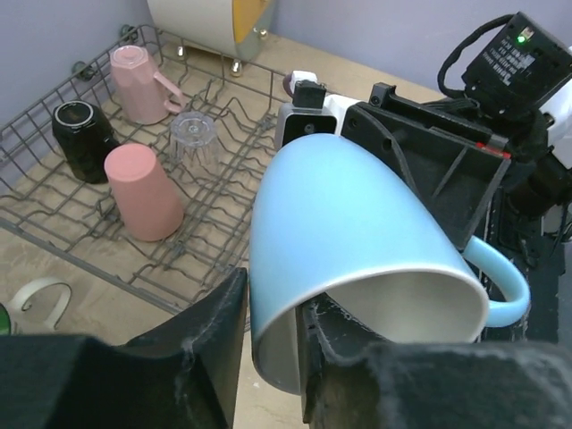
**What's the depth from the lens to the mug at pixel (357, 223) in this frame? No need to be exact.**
About 11 cm

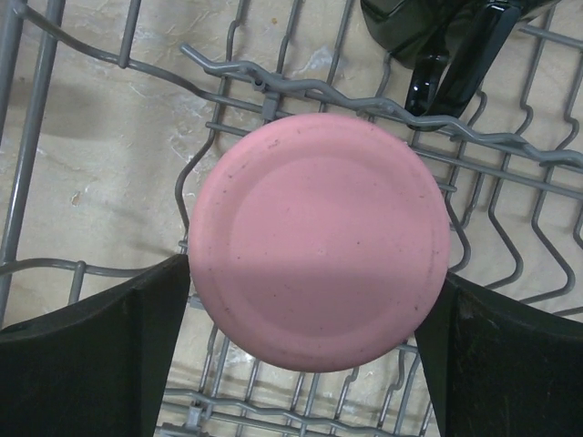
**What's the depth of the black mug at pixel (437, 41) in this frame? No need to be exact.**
About 16 cm

